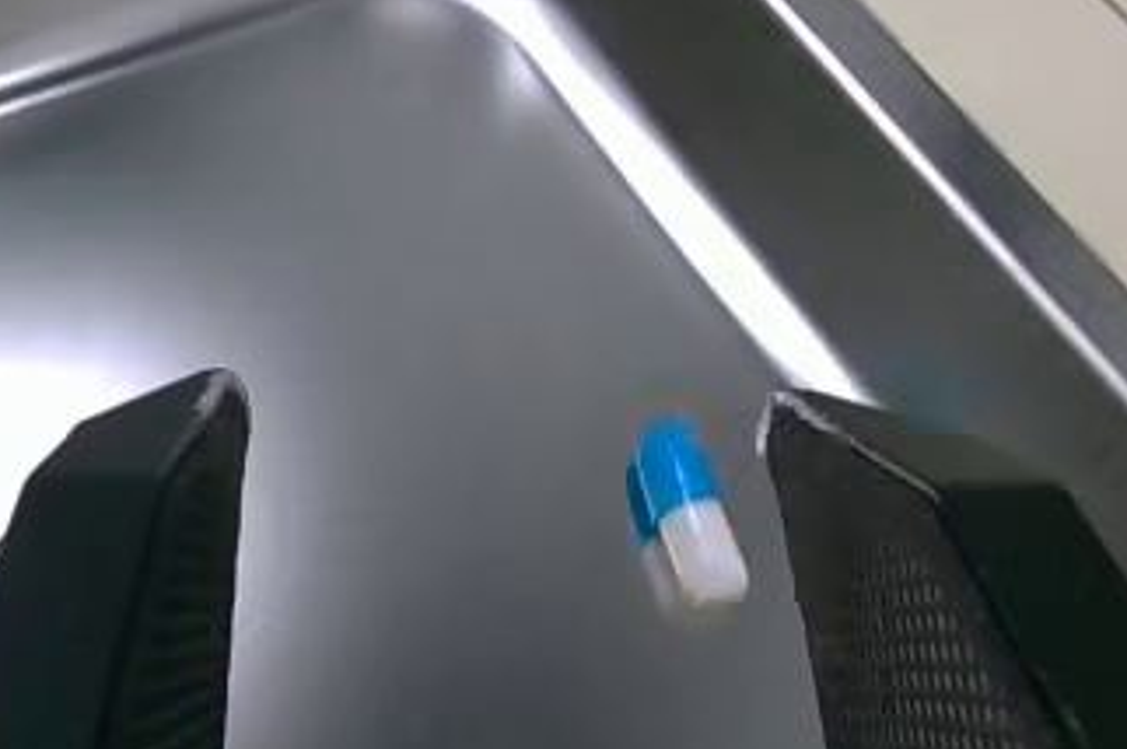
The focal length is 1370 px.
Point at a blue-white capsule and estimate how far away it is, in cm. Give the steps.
Pixel: (694, 565)
Edges: (650, 428), (710, 608)
Span in pixels = √((710 - 650)² + (608 - 428)²) = 190 px
Physical span ≈ 2.2 cm
Distance = focal length × physical span / span in pixels = 1370 × 2.2 / 190 = 15.9 cm
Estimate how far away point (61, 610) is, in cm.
6.8
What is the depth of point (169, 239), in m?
0.169
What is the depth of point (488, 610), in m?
0.147
